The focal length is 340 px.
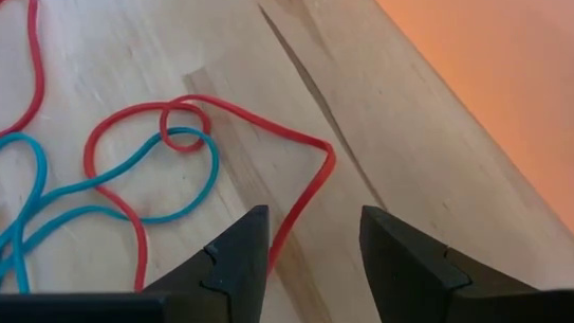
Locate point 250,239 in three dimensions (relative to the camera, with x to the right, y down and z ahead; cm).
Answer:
(-0.8, 1.8, 7.9)

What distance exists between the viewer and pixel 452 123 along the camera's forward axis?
0.417ft

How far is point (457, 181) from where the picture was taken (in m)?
0.122

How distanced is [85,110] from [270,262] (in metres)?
0.102

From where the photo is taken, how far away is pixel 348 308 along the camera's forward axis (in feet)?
0.383

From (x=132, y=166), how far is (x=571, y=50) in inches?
6.86

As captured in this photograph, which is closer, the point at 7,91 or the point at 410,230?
the point at 410,230

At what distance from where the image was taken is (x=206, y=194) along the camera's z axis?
13.2 centimetres

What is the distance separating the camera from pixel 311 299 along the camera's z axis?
0.390 feet

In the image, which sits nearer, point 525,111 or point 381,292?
point 381,292

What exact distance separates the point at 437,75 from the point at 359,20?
3.8 centimetres

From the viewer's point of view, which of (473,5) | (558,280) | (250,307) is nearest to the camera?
(250,307)

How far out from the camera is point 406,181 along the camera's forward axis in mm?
125

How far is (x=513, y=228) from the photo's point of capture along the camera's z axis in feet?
0.383

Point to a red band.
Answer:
[205,127]

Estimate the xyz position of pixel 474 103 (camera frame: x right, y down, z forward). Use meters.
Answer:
(0.070, -0.022, 0.128)

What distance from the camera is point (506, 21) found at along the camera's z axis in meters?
0.133

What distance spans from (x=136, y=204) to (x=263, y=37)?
3.35 inches
